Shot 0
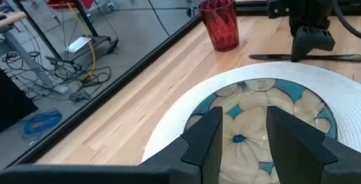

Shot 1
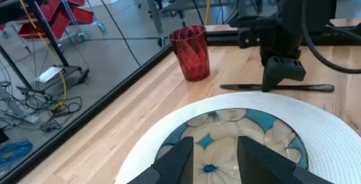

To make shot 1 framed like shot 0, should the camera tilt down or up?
down

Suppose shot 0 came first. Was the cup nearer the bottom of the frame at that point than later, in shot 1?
no

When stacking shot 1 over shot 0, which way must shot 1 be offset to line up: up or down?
up

